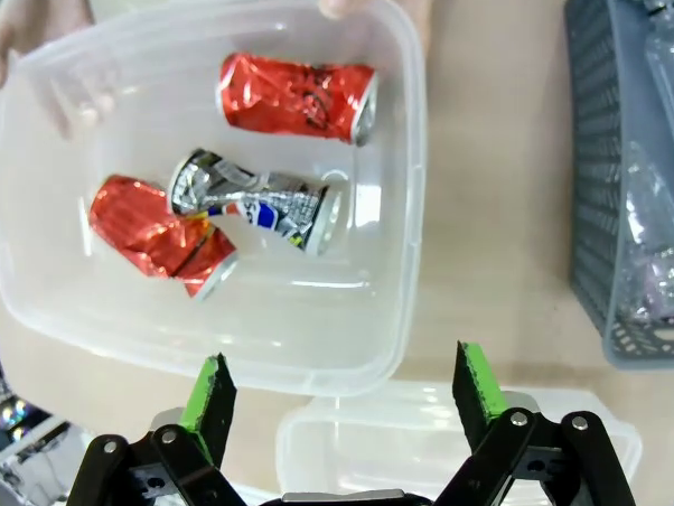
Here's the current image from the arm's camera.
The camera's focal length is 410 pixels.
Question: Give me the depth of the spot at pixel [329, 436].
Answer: 42.6 centimetres

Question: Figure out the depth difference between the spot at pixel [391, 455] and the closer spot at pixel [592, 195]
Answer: 14.9 centimetres

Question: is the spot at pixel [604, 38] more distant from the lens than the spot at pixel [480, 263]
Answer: No

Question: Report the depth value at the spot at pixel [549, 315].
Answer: 34.2 centimetres

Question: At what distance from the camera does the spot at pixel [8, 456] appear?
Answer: 132.3 centimetres

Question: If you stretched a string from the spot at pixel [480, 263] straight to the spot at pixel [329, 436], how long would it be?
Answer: 25.1 centimetres

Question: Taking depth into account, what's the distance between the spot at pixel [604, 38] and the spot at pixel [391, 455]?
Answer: 43.9 centimetres

